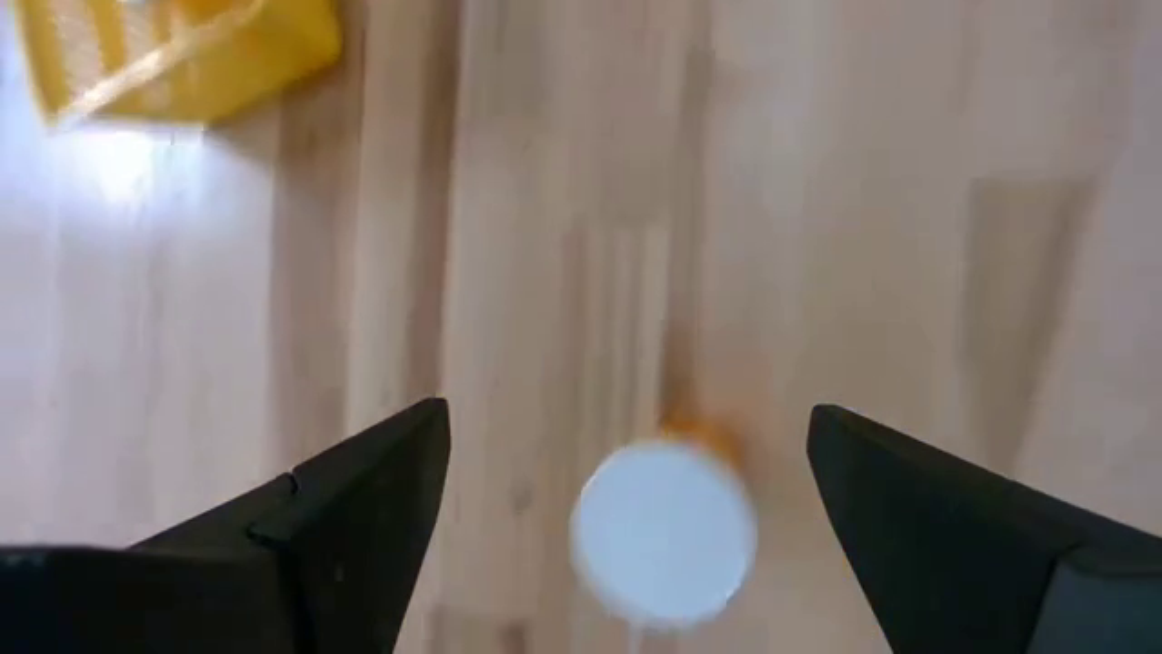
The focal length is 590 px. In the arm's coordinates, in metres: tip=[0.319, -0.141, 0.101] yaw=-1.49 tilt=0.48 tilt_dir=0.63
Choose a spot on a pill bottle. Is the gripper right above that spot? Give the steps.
Pill bottle: at (663, 524)
Where the gripper would land: (692, 402)
Offset right in the image ≈ -0.001 m
Offset up in the image ≈ -0.027 m
Image right, in the arm's axes = (cos(yaw), sin(yaw)) = (cos(-1.49), sin(-1.49)) = (0.081, -0.997)
Image up, in the arm's axes = (-sin(yaw), cos(yaw)) = (0.997, 0.081)
Move = offset right × image right + offset up × image up = -0.001 × (0.081, -0.997) + (-0.027) × (0.997, 0.081) = (-0.027, -0.001) m
New position = tip + move = (0.319, -0.141) + (-0.027, -0.001) = (0.292, -0.142) m
Distance to move = √((-0.027)² + (-0.001)²) = 0.027 m
Lined up (within 0.02 m)? 0.027 ≥ 0.02, so no
